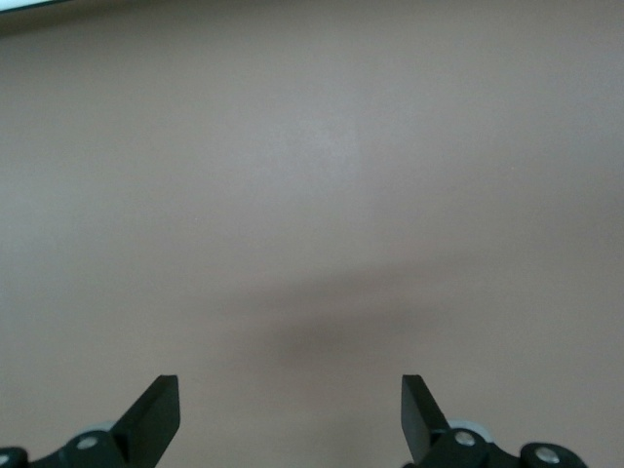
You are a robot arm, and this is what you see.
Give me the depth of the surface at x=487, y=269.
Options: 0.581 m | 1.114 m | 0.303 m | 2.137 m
0.581 m
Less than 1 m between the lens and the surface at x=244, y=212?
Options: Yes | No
Yes
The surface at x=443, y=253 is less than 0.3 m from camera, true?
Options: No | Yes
No
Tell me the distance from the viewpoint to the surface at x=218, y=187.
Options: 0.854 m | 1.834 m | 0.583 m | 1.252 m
0.583 m
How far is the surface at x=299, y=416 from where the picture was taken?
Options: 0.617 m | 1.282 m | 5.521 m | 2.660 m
0.617 m
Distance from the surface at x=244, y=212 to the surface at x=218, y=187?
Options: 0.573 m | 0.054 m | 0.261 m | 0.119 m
0.054 m
